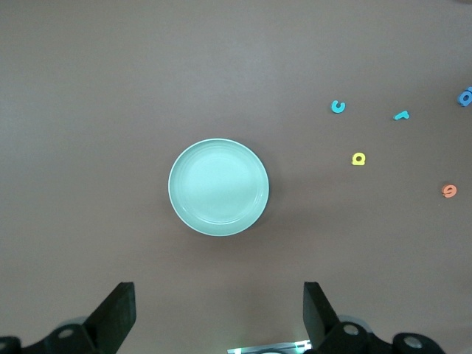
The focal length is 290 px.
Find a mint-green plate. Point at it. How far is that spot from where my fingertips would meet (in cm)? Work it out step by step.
Where the fingertips would meet: at (220, 288), depth ≈ 16.4 cm
Mint-green plate: at (218, 181), depth ≈ 58.0 cm
Ahead = object depth - fingertip depth = 58.0 - 16.4 = 41.6 cm
Right of the fingertips ≈ -2.9 cm
Down from the fingertips ≈ -6.1 cm
Distance = √(ahead² + right² + down²) = √(41.6² + (-2.9)² + (-6.1)²) = 42.1 cm
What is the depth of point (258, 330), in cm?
65.4
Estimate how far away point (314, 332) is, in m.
0.13
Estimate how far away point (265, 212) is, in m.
0.60
